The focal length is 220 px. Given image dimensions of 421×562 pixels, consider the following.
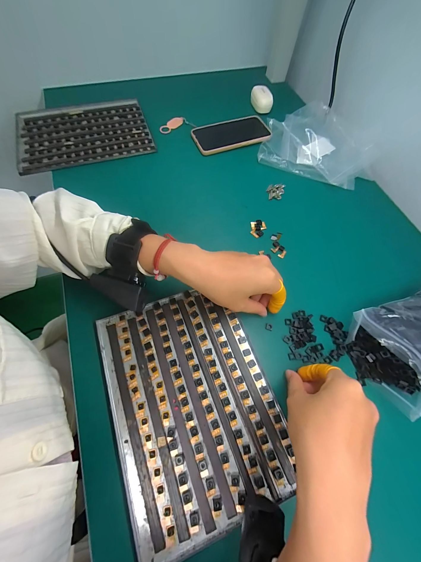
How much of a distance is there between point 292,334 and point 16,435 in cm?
29.3

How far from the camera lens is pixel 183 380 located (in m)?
0.264

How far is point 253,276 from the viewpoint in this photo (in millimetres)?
235

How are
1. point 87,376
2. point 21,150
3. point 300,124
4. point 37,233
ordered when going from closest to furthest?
1. point 37,233
2. point 87,376
3. point 21,150
4. point 300,124

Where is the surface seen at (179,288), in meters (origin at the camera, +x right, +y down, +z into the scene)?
(-0.044, 0.010, 0.303)

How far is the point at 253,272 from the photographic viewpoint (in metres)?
0.237

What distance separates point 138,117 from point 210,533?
0.667 metres

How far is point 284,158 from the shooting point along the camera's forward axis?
43.6cm

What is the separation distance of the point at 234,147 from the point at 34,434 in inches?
20.42

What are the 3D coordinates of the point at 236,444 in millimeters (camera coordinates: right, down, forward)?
(29, 181, 239)

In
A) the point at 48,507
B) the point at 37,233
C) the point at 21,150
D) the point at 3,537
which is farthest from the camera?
the point at 21,150

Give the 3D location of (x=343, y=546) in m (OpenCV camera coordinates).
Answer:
(0.083, 0.165, 0.134)

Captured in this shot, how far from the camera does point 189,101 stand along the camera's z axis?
2.036 ft

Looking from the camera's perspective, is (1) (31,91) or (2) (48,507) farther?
(1) (31,91)

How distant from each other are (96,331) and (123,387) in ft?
0.264

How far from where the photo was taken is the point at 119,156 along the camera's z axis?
0.410 meters

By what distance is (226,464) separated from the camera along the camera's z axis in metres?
0.232

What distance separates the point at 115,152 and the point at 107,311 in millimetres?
322

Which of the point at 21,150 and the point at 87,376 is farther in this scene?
the point at 21,150

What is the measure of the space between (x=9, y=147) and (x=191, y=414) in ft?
2.564

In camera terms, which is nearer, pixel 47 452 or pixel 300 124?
pixel 47 452

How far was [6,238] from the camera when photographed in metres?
0.210

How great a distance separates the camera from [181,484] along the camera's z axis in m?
0.223
